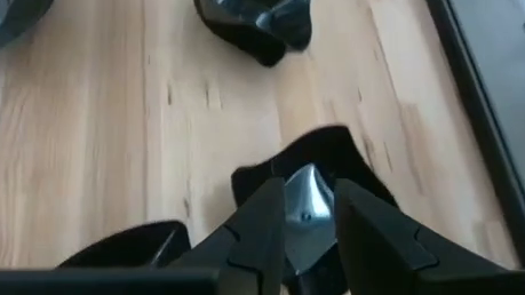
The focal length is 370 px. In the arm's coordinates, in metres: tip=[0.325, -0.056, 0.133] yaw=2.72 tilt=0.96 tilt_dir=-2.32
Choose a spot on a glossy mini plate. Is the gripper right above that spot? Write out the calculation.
Glossy mini plate: pixel (308, 180)
Spot straight below the gripper: (191, 269)
Offset right in the image ≈ 0.061 m
Offset up in the image ≈ 0.055 m
Image right, in the arm's axes = (cos(yaw), sin(yaw)) = (cos(2.72), sin(2.72)) = (-0.912, 0.409)
Image up, in the arm's axes = (-sin(yaw), cos(yaw)) = (-0.409, -0.912)
Move = offset right · image right + offset up · image up = 0.061 · (-0.912, 0.409) + 0.055 · (-0.409, -0.912) = (-0.078, -0.025) m
Goal = tip + move = (0.325, -0.056) + (-0.078, -0.025) = (0.247, -0.081) m
Length of the move = √((-0.078)² + (-0.025)²) = 0.082 m
Lined up (within 0.02 m)? 0.082 ≥ 0.02, so no
